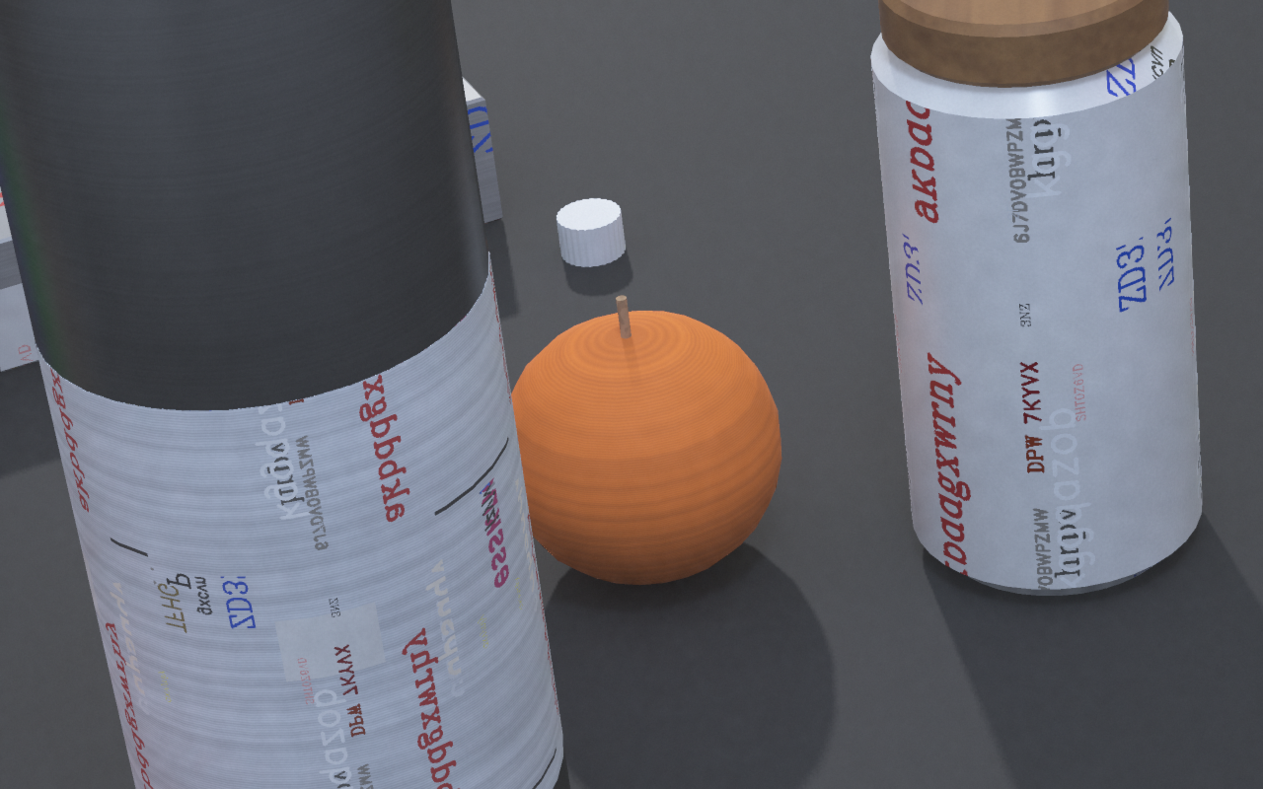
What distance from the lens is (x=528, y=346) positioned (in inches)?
39.63

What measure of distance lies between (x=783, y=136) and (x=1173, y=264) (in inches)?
10.30

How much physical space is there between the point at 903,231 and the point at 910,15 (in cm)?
5.4

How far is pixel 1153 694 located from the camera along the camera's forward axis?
84.5cm

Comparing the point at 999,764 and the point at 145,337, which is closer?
the point at 145,337

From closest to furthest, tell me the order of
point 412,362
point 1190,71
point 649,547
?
point 412,362, point 649,547, point 1190,71

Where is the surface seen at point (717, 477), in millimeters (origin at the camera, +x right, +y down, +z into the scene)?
(20, 19, 872)

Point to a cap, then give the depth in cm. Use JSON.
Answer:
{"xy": [591, 232], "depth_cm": 103.4}

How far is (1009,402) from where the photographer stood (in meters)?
0.85

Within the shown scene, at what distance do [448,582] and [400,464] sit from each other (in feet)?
0.10

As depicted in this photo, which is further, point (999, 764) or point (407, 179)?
point (999, 764)

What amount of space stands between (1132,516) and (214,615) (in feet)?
0.80

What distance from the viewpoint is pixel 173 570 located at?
714 millimetres

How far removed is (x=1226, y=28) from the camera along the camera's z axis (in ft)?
3.67

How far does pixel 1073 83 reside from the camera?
81.2 cm

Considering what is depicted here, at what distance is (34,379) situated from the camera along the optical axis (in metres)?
1.02

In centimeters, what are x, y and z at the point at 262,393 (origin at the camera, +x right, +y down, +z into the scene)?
(-6.7, 0.0, 68.9)

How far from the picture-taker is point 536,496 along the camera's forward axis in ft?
2.89
